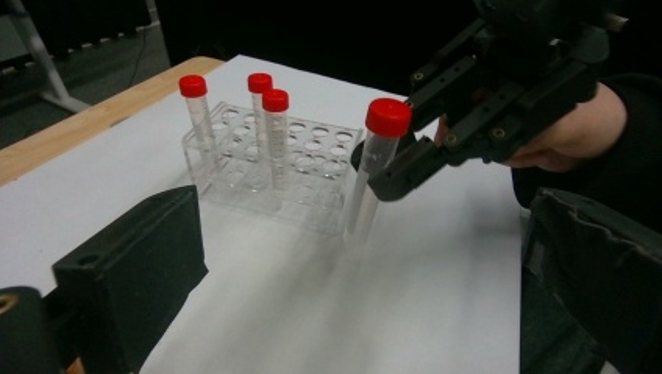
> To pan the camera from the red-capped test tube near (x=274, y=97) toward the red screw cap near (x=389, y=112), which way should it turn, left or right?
right
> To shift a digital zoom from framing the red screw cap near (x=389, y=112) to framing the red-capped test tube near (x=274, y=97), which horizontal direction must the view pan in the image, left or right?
left
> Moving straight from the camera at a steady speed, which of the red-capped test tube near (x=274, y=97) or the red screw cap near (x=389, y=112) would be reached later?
the red-capped test tube
